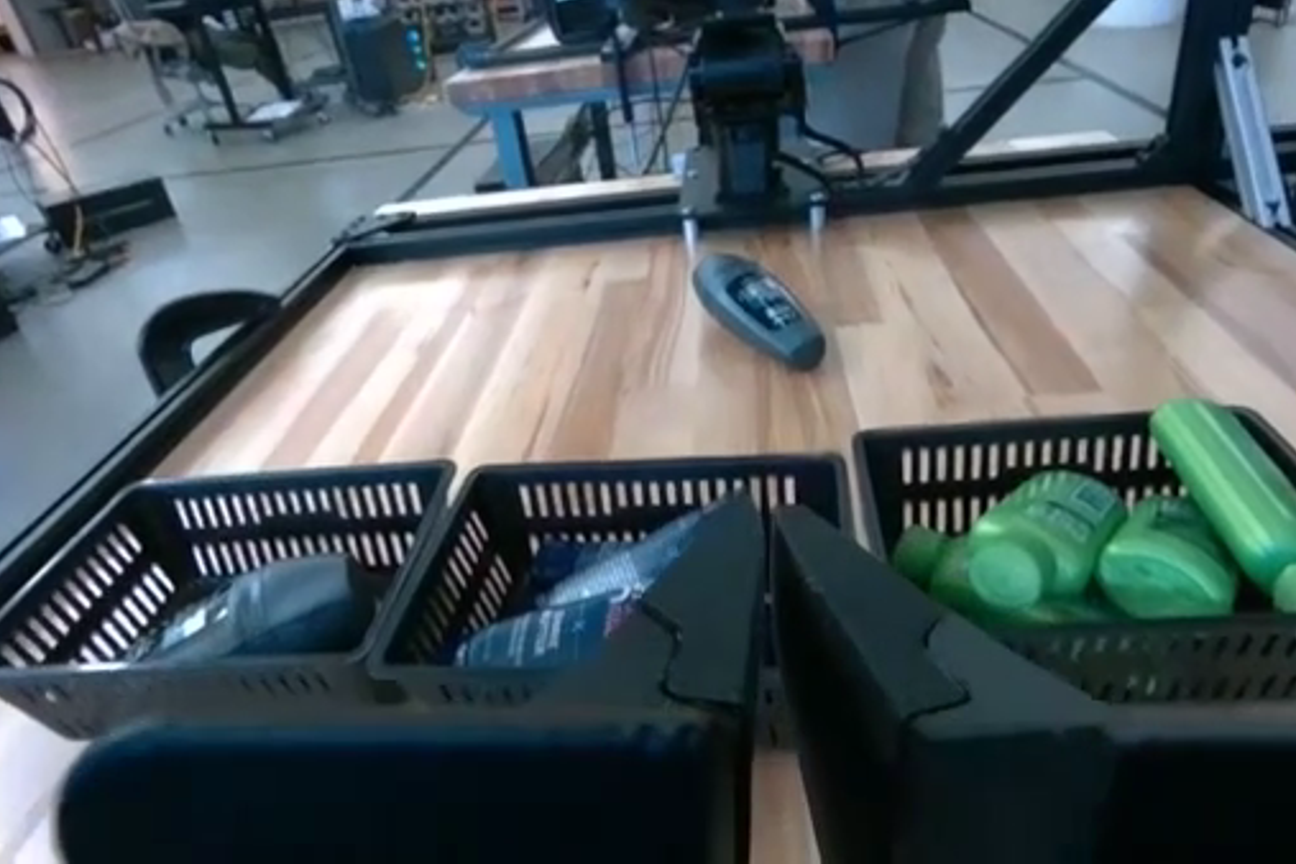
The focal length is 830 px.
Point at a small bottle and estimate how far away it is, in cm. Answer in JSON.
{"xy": [1169, 578], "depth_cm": 25.8}
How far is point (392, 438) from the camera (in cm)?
49.7
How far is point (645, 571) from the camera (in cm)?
29.7
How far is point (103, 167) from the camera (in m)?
4.579
